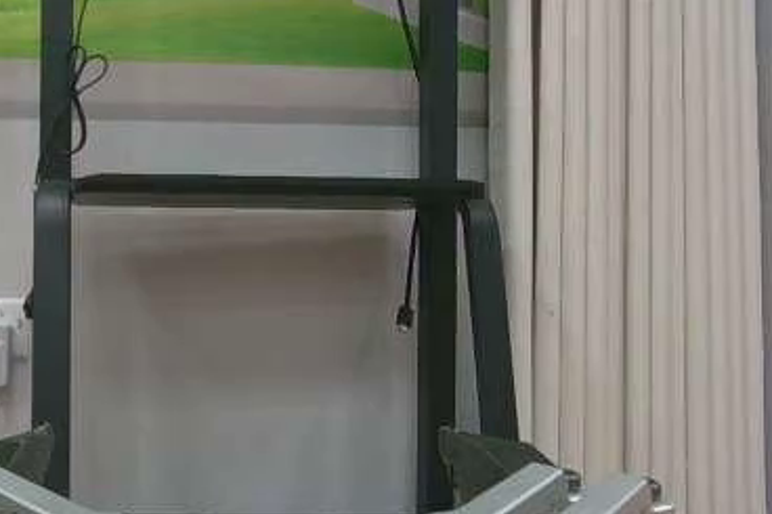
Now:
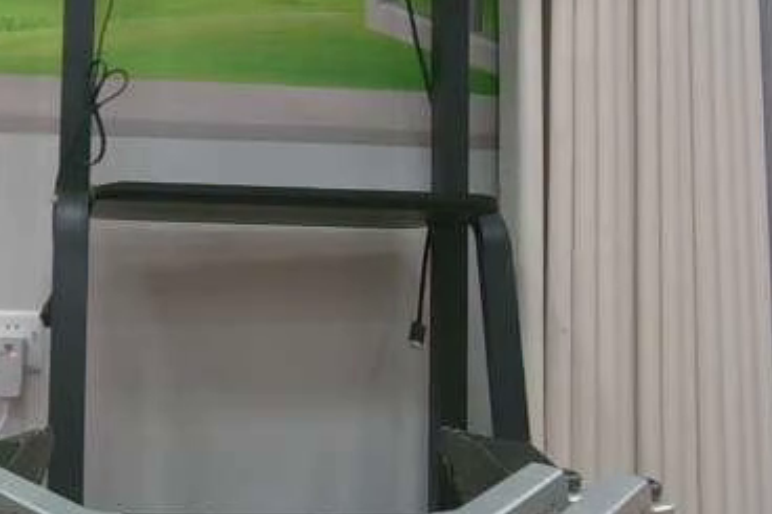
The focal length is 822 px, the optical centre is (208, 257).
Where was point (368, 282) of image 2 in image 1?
[356, 264]
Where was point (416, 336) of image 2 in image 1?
[403, 320]
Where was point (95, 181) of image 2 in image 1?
[76, 172]
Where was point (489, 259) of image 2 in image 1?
[477, 244]
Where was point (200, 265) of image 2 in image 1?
[186, 250]
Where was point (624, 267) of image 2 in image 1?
[613, 248]
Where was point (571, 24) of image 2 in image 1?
[562, 0]
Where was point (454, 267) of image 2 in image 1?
[442, 250]
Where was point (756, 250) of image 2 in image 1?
[747, 229]
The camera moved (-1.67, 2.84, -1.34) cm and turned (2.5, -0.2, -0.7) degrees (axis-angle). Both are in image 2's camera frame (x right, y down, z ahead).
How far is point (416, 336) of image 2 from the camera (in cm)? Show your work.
Match in image 1: (403, 320)
Lens distortion: small
Corrected for the turn = (403, 320) rotated by (-2.5, 0.2, 0.7) degrees = (406, 359)
Shift in y = 359 − 336 = 23 px
Pixels from centre = 359 − 257 = 102 px
Depth = (focal length × move down − pixels from centre × move ahead) / shift = (822 × 2.84 − 102 × (-1.34)) / 23 = (2334.48 − (-136.68)) / 23 = 2471.16 / 23 = 107.4 cm
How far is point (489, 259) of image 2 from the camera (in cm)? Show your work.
Match in image 1: (477, 244)
Lens distortion: small
Corrected for the turn = (477, 244) rotated by (-2.5, 0.2, 0.7) degrees = (480, 283)
Shift in y = 283 − 259 = 24 px
Pixels from centre = 283 − 257 = 26 px
Depth = (focal length × move down − pixels from centre × move ahead) / shift = (822 × 2.84 − 26 × (-1.34)) / 24 = (2334.48 − (-34.84)) / 24 = 2369.32 / 24 = 98.7 cm
